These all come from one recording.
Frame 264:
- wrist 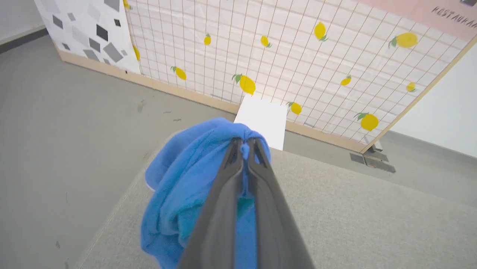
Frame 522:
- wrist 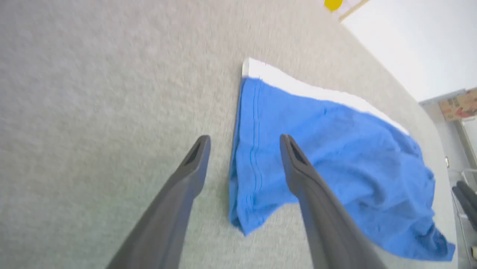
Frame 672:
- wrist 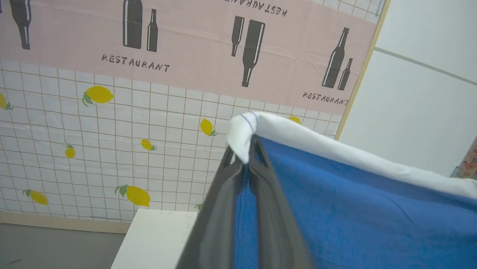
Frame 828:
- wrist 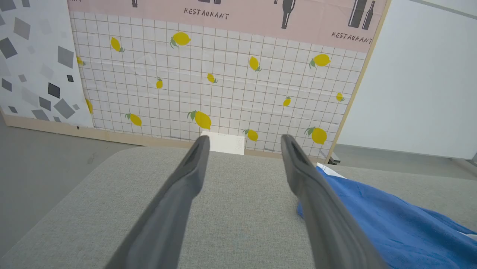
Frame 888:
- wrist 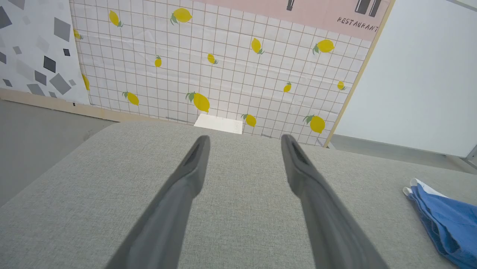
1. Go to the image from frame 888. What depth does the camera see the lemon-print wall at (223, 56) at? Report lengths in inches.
Roughly 31.1 in from the viewpoint.
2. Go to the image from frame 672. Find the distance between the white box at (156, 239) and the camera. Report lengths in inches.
Roughly 23.0 in from the viewpoint.
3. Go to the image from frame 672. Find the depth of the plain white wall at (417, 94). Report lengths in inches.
Its depth is about 33.4 in.
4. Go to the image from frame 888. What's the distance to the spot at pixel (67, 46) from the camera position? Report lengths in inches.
Estimated at 31.2 in.
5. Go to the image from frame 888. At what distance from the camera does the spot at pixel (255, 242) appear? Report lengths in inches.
Around 8.1 in.
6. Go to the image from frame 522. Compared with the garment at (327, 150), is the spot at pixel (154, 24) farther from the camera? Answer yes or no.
No
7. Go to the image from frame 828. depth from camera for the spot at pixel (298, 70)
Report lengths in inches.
About 31.2 in.
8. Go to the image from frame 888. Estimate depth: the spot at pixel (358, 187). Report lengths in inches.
About 12.3 in from the camera.
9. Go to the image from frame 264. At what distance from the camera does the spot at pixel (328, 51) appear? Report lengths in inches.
Its depth is about 26.9 in.
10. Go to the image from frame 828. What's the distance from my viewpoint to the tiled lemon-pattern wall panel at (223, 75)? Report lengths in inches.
32.0 in.
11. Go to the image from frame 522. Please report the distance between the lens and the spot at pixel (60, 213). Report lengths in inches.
The depth is 4.4 in.
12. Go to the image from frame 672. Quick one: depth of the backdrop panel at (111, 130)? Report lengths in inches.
Roughly 21.9 in.
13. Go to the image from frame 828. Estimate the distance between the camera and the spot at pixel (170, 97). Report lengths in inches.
Depth: 34.1 in.
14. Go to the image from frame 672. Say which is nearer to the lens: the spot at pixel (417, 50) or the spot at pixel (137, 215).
That would be the spot at pixel (137, 215).
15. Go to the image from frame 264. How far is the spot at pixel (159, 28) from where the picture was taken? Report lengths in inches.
About 30.9 in from the camera.
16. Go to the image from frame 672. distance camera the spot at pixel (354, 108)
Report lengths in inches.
The depth is 32.3 in.
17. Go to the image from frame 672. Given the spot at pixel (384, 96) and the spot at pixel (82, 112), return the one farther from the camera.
The spot at pixel (384, 96) sits farther back.
